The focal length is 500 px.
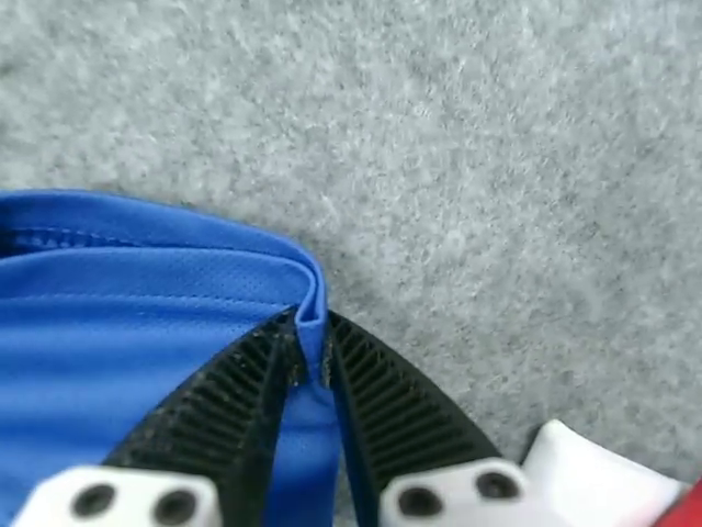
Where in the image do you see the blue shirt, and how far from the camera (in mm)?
(133, 295), 117 mm

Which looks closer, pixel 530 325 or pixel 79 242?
pixel 79 242

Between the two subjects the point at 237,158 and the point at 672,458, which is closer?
the point at 237,158

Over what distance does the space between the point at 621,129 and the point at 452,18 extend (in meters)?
0.054

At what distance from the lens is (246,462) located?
0.280 feet

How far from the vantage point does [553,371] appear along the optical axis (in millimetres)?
140

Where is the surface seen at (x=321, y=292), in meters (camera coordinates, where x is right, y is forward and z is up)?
(-0.005, 0.118, -0.008)

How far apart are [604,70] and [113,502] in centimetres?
14.3

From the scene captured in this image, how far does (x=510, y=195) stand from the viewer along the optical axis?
0.131 meters

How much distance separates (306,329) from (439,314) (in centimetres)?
3.8

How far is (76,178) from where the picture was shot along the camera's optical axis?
11.8cm

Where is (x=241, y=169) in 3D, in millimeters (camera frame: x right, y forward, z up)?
(-25, 122, 21)

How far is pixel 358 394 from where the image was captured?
0.100 meters

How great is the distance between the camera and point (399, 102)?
4.89 inches

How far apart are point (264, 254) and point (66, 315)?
1.88 inches

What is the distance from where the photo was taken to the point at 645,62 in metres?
0.130

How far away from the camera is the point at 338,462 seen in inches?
5.08
